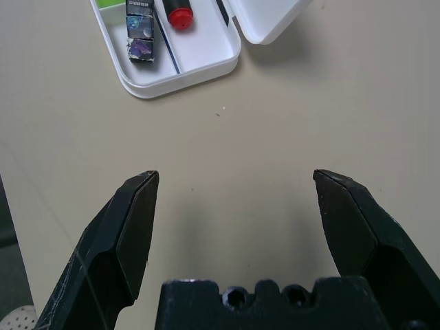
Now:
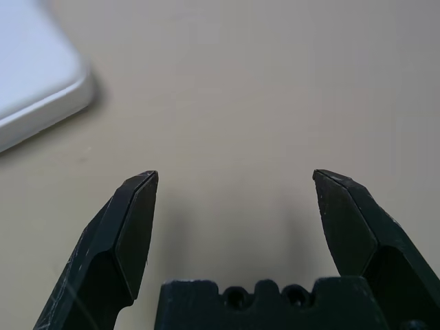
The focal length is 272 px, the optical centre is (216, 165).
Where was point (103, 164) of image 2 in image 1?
[240, 120]
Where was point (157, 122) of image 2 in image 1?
[293, 94]
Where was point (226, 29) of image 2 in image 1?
[378, 17]
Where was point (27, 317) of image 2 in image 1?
[163, 223]
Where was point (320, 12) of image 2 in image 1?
out of view
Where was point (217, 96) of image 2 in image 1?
[352, 83]
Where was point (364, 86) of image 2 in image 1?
out of view
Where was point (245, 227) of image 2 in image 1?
hidden
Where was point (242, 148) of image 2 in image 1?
[363, 139]
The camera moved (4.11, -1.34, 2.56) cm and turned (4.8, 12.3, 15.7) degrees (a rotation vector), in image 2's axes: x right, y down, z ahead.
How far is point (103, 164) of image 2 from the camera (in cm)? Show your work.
In image 1: (240, 120)
Lens distortion: small
With the camera's turn undone = (240, 120) rotated by (-4.8, -12.3, -15.7) degrees = (172, 146)
Disparity in x = 172 - 103 = 69 px
Pixels from centre = 172 - 216 = -44 px
Depth = (focal length * move right - pixels from centre * move ahead) / disparity = (272 * 4.11 - (-44) * 2.56) / 69 = (1117.92 - (-112.64)) / 69 = 1230.56 / 69 = 17.8 cm
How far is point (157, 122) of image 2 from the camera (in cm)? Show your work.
In image 1: (293, 94)
Lens distortion: small
With the camera's turn undone = (293, 94) rotated by (-4.8, -12.3, -15.7) degrees = (215, 110)
Disparity in x = 215 - 157 = 58 px
Pixels from centre = 215 - 216 = -1 px
Depth = (focal length * move right - pixels from centre * move ahead) / disparity = (272 * 4.11 - (-1) * 2.56) / 58 = (1117.92 - (-2.56)) / 58 = 1120.48 / 58 = 19.3 cm
